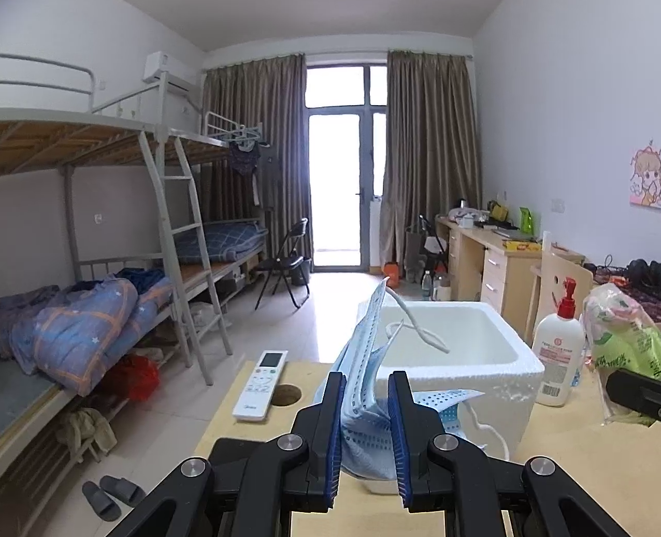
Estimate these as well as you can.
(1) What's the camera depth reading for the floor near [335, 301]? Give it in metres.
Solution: Approx. 2.91 metres
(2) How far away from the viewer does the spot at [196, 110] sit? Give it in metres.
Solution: Approx. 3.36 metres
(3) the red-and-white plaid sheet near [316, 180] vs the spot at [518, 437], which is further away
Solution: Not in frame
